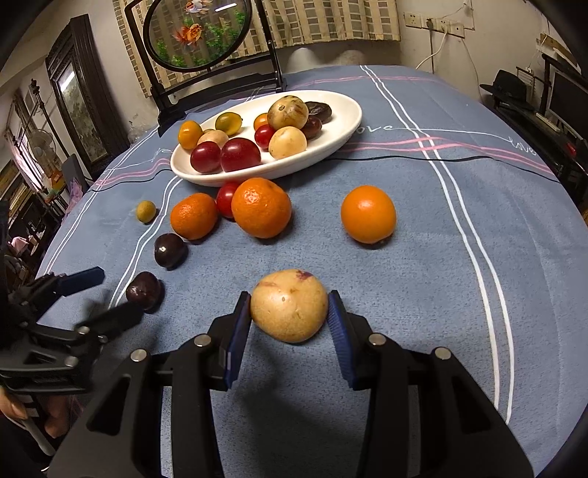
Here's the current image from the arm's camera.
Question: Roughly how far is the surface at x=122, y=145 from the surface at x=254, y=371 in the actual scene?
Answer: 1.762m or so.

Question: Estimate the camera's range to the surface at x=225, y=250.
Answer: 0.175m.

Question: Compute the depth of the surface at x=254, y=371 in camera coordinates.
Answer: Around 0.112m.

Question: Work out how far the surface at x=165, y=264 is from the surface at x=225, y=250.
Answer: About 0.056m.

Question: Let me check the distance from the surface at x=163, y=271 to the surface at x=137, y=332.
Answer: It comes to 0.060m.

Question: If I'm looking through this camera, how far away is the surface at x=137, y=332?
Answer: I'd estimate 0.141m.

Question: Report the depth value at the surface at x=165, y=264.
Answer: It's 0.170m away.

